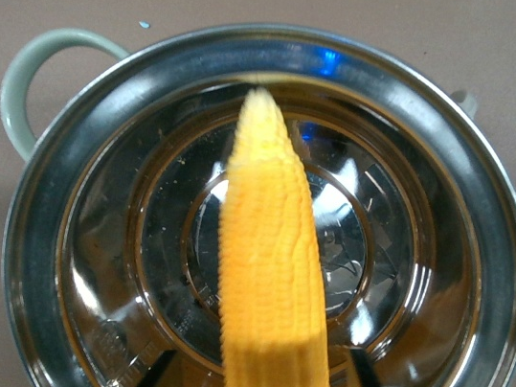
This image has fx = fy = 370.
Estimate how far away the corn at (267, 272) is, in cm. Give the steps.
True size: about 4.8 cm
Endpoints: (219, 275), (320, 270)
Apparent size = sqrt((320 - 219)^2 + (275 - 270)^2) = 101 px
Depth = focal length * true size / apparent size = 370 * 4.8 / 101 = 17.6 cm
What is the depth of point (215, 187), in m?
0.235
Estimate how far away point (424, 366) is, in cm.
20.2
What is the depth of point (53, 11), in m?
0.264
